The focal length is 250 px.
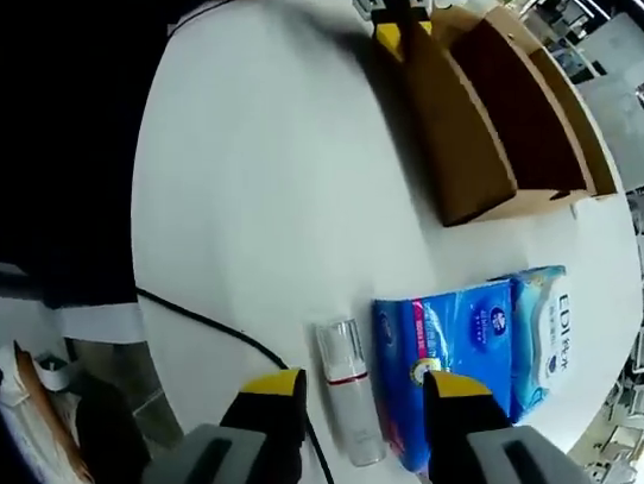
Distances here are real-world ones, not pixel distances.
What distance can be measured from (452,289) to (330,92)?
8.91 inches

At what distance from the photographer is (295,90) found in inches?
8.73

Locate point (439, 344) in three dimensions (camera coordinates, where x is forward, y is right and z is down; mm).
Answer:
(129, 69, 61)

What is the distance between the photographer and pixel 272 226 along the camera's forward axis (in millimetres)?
192

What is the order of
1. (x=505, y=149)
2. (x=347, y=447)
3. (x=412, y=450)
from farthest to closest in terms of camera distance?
(x=505, y=149) > (x=347, y=447) > (x=412, y=450)

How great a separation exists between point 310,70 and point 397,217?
189mm

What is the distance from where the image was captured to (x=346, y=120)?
8.64 inches

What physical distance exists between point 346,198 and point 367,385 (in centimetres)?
14.6

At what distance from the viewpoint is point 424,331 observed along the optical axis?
13.1cm

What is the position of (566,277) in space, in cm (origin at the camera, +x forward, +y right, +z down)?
(14.3, 21.9, 2.7)

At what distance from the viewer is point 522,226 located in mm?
222

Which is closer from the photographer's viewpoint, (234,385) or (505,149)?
(234,385)

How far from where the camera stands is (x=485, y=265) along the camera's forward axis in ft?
0.673

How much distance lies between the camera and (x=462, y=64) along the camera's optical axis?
266mm

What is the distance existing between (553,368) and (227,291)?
0.281 metres

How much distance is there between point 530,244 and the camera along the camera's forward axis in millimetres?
219

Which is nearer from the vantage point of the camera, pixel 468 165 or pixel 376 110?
pixel 468 165

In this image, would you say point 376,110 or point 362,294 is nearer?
point 362,294

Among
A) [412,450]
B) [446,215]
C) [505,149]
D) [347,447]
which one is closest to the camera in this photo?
[412,450]

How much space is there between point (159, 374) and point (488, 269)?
319 mm

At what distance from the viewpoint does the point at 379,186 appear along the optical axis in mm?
208

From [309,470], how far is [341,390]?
0.325 ft

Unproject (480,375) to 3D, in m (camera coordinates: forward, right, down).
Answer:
(0.124, 0.103, 0.088)
